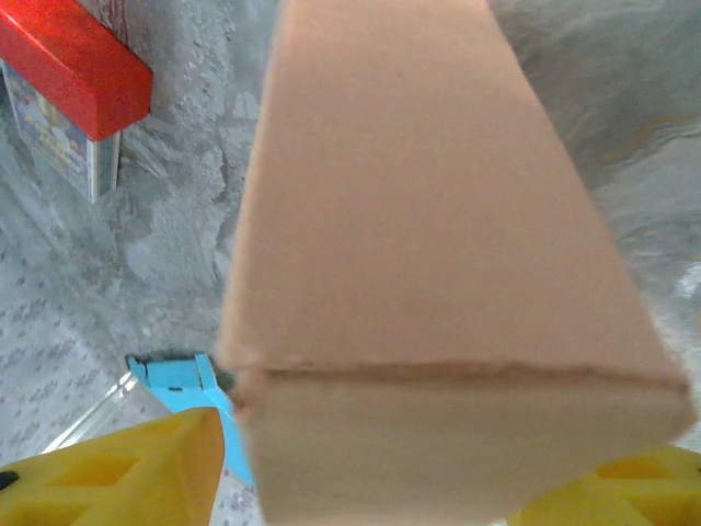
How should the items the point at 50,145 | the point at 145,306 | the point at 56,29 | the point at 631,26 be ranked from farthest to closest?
the point at 145,306 > the point at 50,145 > the point at 56,29 > the point at 631,26

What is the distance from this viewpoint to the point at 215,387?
0.407m

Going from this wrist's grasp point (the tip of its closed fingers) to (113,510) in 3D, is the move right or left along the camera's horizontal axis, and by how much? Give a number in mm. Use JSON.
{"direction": "left", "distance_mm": 33}

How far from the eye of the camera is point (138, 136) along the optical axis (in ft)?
0.733

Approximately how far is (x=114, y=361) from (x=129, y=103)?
682 millimetres

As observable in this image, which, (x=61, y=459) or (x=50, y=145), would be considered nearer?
(x=61, y=459)

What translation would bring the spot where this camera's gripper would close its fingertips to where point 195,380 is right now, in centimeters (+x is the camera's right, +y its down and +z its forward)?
(-15.8, 8.2, 33.3)

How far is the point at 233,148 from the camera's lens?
188mm

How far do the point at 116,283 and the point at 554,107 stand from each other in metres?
0.427

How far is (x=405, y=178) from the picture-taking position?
0.055 m

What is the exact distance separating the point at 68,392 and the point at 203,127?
83.8 cm

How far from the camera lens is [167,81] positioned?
18.2 cm

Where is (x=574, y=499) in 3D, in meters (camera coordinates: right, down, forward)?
(0.032, 0.034, 0.060)

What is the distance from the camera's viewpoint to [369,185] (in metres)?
0.053

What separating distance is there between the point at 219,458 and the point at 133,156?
0.665 feet

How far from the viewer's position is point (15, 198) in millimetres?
419

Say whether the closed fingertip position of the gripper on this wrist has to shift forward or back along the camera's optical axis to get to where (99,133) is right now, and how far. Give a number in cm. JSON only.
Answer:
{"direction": "forward", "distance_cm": 9.1}

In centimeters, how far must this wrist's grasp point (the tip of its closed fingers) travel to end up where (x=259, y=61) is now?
12.4

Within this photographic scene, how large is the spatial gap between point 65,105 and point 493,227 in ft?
0.658

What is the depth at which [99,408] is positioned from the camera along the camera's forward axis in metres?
0.880

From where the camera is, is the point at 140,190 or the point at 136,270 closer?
the point at 140,190

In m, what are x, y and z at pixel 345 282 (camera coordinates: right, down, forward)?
(-0.001, 0.002, 0.045)

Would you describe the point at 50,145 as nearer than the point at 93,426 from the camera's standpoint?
Yes

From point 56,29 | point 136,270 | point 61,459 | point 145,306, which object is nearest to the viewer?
point 61,459

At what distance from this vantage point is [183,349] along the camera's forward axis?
44.6cm

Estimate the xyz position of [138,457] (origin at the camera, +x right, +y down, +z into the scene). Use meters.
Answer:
(-0.035, 0.032, 0.070)

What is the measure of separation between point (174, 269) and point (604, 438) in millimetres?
314
